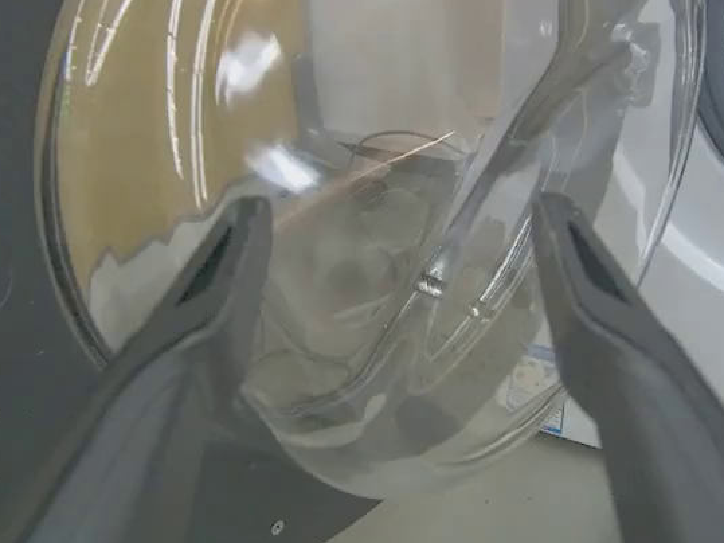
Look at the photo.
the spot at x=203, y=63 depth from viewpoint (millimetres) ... 203
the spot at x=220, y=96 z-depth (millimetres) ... 206
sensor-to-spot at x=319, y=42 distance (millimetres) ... 207
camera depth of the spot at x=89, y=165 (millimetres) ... 206
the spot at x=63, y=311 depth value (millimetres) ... 224
